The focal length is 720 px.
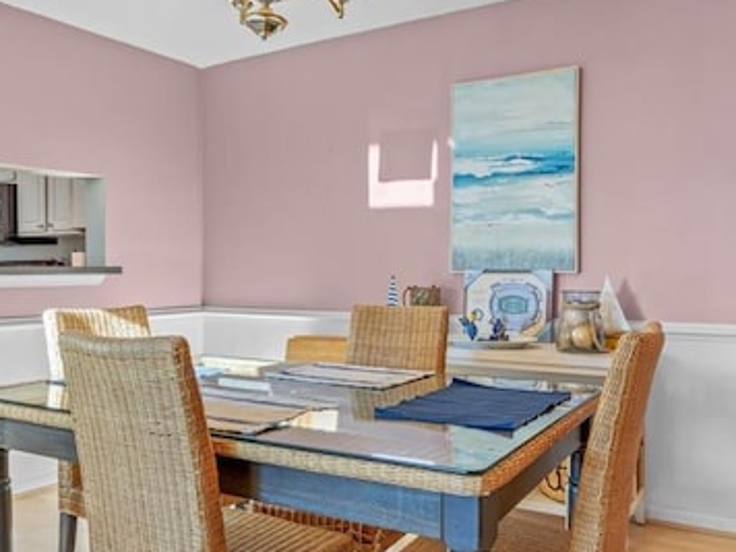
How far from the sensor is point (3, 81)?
351 cm

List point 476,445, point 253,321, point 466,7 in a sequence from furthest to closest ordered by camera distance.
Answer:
point 253,321 → point 466,7 → point 476,445

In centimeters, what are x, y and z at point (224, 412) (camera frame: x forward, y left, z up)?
(166, 33, -31)

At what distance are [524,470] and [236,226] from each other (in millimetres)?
3303

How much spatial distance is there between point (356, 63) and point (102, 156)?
1.50 m

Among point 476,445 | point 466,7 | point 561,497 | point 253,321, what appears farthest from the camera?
point 253,321

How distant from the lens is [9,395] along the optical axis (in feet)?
6.30

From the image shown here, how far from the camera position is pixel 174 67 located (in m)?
4.41

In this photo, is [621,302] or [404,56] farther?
[404,56]

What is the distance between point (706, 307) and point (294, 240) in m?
2.24

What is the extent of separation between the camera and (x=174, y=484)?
54.3 inches

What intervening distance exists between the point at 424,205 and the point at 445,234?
0.64 feet

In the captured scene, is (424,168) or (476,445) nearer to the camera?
(476,445)

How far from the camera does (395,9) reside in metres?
3.50

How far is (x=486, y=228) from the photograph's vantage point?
137 inches

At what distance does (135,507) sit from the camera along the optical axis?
1.45m

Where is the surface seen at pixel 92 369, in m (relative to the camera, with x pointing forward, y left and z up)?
(1.44, 0.55, -0.18)

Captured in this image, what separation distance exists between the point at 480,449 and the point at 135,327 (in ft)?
5.38

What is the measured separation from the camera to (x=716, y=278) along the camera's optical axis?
116 inches

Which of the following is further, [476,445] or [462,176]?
[462,176]

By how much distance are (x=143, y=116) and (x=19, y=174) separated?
0.94m

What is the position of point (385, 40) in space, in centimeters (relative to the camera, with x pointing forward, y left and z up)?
(379, -10, 125)

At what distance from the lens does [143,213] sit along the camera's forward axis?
13.9 ft
